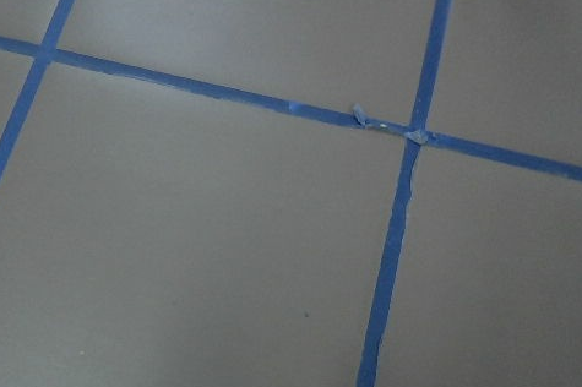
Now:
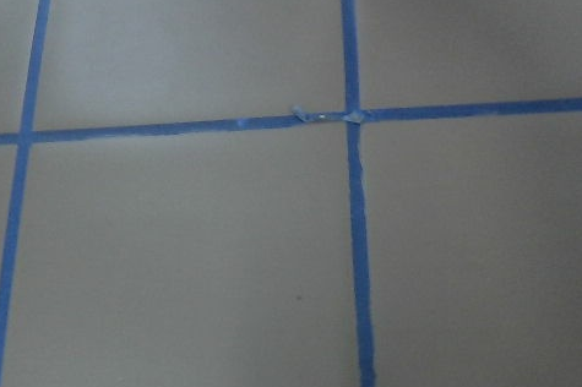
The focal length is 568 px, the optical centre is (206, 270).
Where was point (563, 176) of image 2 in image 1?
out of view
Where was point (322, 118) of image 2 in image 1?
[383, 127]
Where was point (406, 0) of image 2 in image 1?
[502, 27]
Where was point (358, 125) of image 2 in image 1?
[418, 146]
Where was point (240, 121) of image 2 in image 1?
[292, 105]
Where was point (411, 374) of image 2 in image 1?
out of view
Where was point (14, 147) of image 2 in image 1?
[29, 60]
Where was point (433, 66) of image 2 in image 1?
[513, 106]
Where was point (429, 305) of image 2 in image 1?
[446, 364]
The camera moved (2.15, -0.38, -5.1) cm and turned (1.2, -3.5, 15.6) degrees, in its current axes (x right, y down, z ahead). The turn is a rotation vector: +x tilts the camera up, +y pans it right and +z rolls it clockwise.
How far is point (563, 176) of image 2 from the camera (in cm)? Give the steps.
In image 1: out of view, so can't triangulate
Depth by eye ≈ 36.0 cm
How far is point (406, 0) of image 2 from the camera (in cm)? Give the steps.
In image 1: (502, 27)
Lens distortion: small
With the camera's turn undone = (502, 27) rotated by (-1.2, 3.5, -15.6) degrees = (466, -43)
Disparity in x = 466 - 406 = 60 px
Pixels from centre = 466 - 206 = 260 px
Depth = (focal length * move right - pixels from centre * move ahead) / disparity = (568 * 2.15 - 260 * (-5.1)) / 60 = (1221.2 - (-1326)) / 60 = 2547.2 / 60 = 42.5 cm
